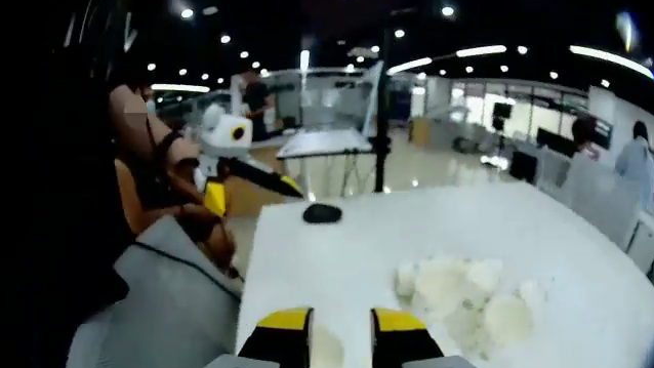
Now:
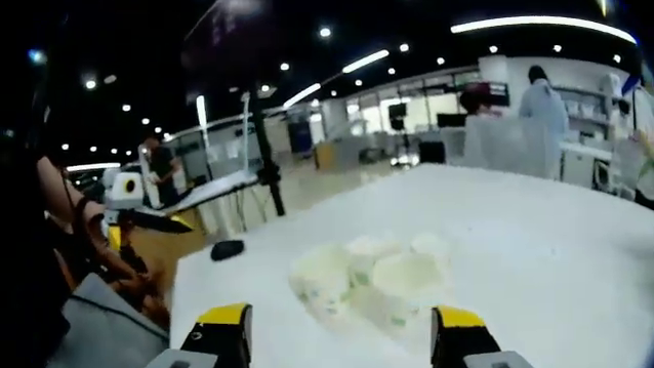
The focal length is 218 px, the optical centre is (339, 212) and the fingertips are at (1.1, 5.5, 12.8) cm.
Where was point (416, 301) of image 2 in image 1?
[505, 341]
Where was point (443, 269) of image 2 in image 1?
[535, 319]
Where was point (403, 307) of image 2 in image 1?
[494, 344]
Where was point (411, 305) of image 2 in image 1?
[500, 344]
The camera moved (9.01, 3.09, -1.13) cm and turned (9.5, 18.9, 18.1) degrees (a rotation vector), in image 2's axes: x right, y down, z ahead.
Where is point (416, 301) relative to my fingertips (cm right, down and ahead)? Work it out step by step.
Same point in image 1: (505, 341)
Lens distortion: too large to triangulate
Estimated depth ~ 19.2 cm
Right of the camera ~ 7.6 cm
Down from the camera ~ 8.8 cm
Offset = (right, down, depth) - fingertips = (7.6, 8.8, 19.2) - (1.1, 5.5, 12.8) = (6.5, 3.3, 6.4) cm
Between the fingers? no
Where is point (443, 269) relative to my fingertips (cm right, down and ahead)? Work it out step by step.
Same point in image 1: (535, 319)
Lens distortion: too large to triangulate
Estimated depth ~ 23.4 cm
Right of the camera ~ 12.5 cm
Down from the camera ~ 6.8 cm
Offset = (right, down, depth) - fingertips = (12.5, 6.8, 23.4) - (1.1, 5.5, 12.8) = (11.4, 1.3, 10.6) cm
Between the fingers? no
